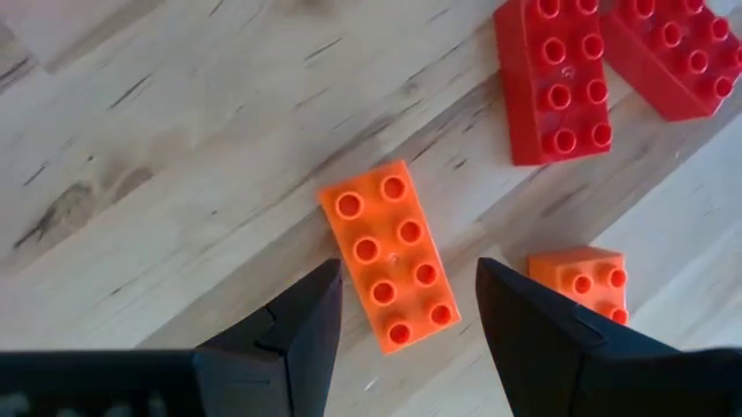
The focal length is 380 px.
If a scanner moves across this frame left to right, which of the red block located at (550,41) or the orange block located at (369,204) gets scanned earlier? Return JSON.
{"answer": "the orange block"}
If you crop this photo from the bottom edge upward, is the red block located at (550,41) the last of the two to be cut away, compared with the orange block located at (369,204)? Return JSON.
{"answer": "yes"}
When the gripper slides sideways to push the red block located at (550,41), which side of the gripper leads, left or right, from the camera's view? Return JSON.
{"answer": "right"}
